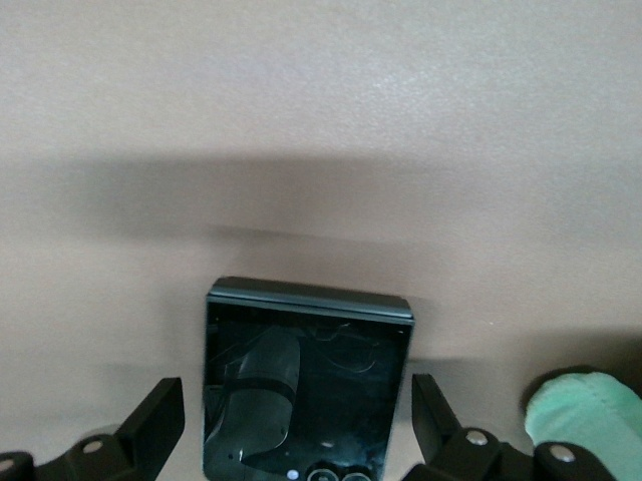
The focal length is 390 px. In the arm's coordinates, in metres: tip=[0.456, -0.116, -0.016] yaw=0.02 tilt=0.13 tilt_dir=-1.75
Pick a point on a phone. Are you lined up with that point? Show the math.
Phone: pixel (306, 387)
Where the gripper would land: (297, 383)
Error right in the image ~ 0.005 m
Error up in the image ~ 0.015 m
Image right, in the arm's axes = (cos(yaw), sin(yaw)) = (cos(0.02), sin(0.02)) = (1.000, 0.020)
Image up, in the arm's axes = (-sin(yaw), cos(yaw)) = (-0.020, 1.000)
Move = error right * image right + error up * image up = 0.005 * (1.000, 0.020) + 0.015 * (-0.020, 1.000) = (0.005, 0.015) m
Goal = tip + move = (0.456, -0.116) + (0.005, 0.015) = (0.461, -0.101) m
Length of the move = sqrt(0.005**2 + 0.015**2) = 0.016 m
Lined up (within 0.02 m)? 0.016 < 0.02, so yes
